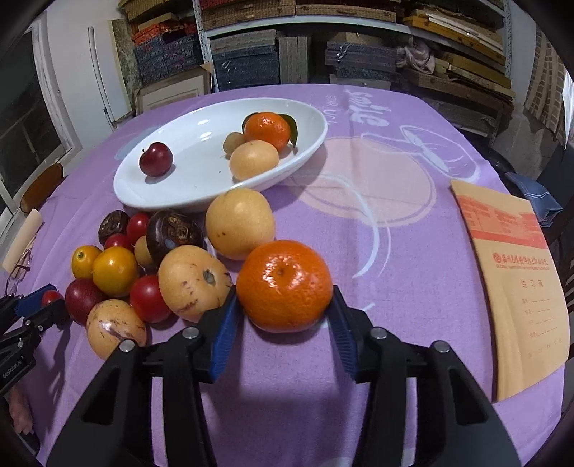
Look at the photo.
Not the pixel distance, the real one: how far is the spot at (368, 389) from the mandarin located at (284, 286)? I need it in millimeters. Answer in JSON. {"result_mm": 75}
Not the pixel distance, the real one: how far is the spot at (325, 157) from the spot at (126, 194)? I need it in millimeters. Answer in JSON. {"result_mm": 216}
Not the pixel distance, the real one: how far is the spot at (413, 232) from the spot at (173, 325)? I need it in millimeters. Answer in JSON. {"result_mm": 190}
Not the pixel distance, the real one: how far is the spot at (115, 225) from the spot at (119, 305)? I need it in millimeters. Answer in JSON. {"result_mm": 96}
